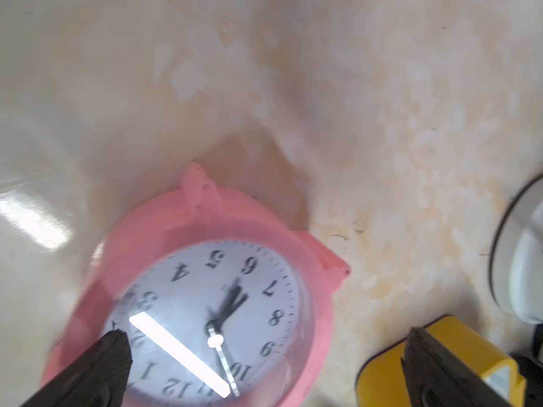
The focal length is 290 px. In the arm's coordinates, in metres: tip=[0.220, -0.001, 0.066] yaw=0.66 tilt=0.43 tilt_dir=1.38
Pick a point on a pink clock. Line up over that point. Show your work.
Pink clock: at (217, 322)
Spot straight below the gripper: (241, 303)
Error right in the picture: about -0.011 m
Error up in the picture: about -0.006 m
Picture right, in the arm's axes = (cos(yaw), sin(yaw)) = (cos(0.66), sin(0.66)) = (0.790, 0.613)
Picture up, in the arm's axes = (-sin(yaw), cos(yaw)) = (-0.613, 0.790)
Move = error right * picture right + error up * picture up = -0.011 * (0.790, 0.613) + (-0.006) * (-0.613, 0.790) = (-0.005, -0.011) m
New position = tip + move = (0.220, -0.001) + (-0.005, -0.011) = (0.215, -0.012) m
Length of the move = sqrt((-0.005)^2 + (-0.011)^2) = 0.012 m
Lined up before moving (within 0.02 m)? 0.012 < 0.02, so yes
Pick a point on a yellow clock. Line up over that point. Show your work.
Yellow clock: at (381, 393)
Spot straight below the gripper: (241, 303)
Error right in the picture: about 0.092 m
Error up in the picture: about -0.085 m
Picture right, in the arm's axes = (cos(yaw), sin(yaw)) = (cos(0.66), sin(0.66)) = (0.790, 0.613)
Picture up, in the arm's axes = (-sin(yaw), cos(yaw)) = (-0.613, 0.790)
Move = error right * picture right + error up * picture up = 0.092 * (0.790, 0.613) + (-0.085) * (-0.613, 0.790) = (0.125, -0.011) m
New position = tip + move = (0.220, -0.001) + (0.125, -0.011) = (0.345, -0.012) m
Length of the move = sqrt(0.125^2 + (-0.011)^2) = 0.125 m
Lined up before moving (within 0.02 m)? 0.125 >= 0.02, so no
